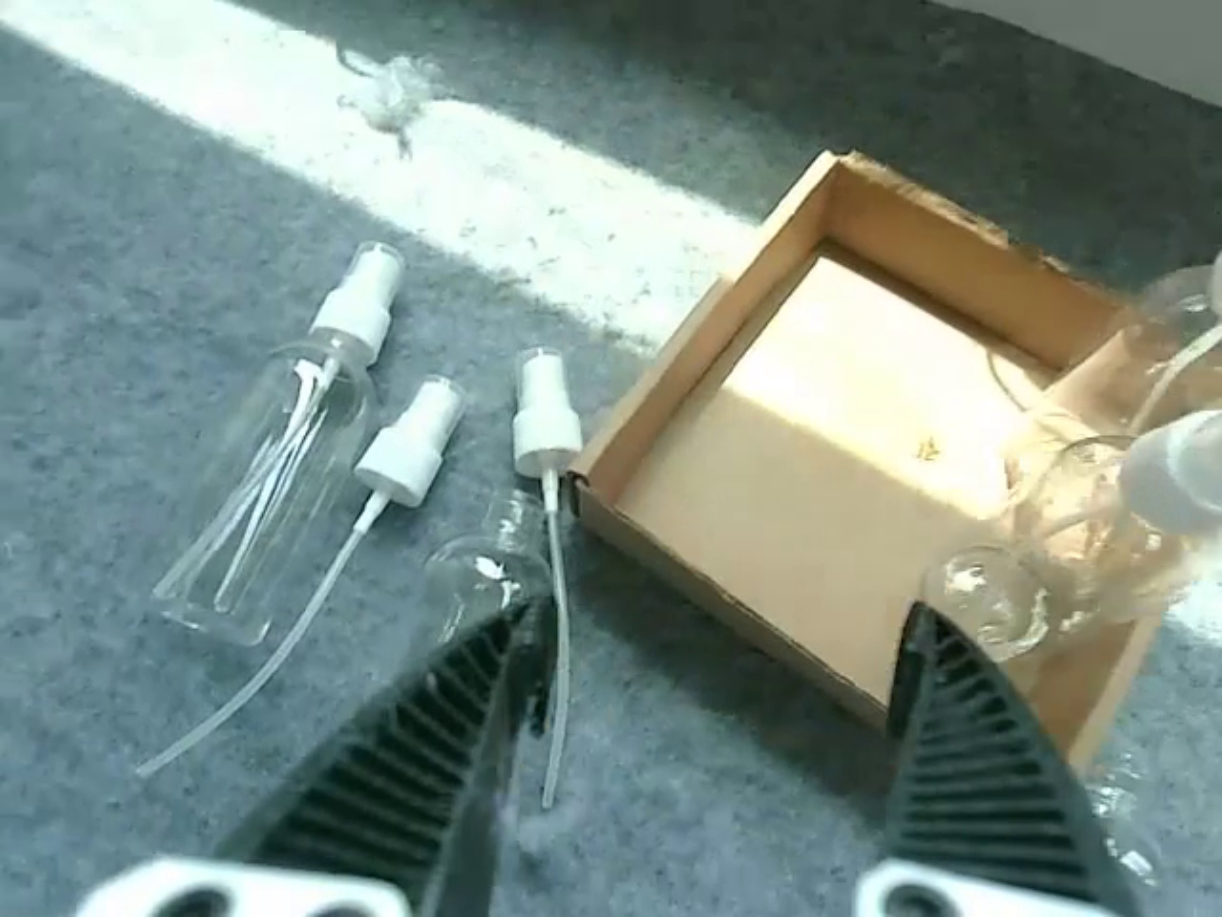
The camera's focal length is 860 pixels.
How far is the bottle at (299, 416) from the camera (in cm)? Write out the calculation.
Actual size ~ 13.9 cm
Endpoints: (188, 625), (390, 248)
Size in the image = sqrt((390 - 188)**2 + (625 - 248)**2) = 428 px
Distance = focal length * actual size / size in the image = 860 * 13.9 / 428 = 27.9 cm
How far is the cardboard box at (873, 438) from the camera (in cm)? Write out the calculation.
Actual size ~ 12.2 cm
Endpoints: (685, 325), (996, 512)
Size in the image = sqrt((996 - 685)**2 + (512 - 325)**2) = 363 px
Distance = focal length * actual size / size in the image = 860 * 12.2 / 363 = 28.9 cm
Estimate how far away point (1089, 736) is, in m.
0.216
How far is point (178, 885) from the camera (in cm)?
7.0
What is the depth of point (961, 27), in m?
0.378
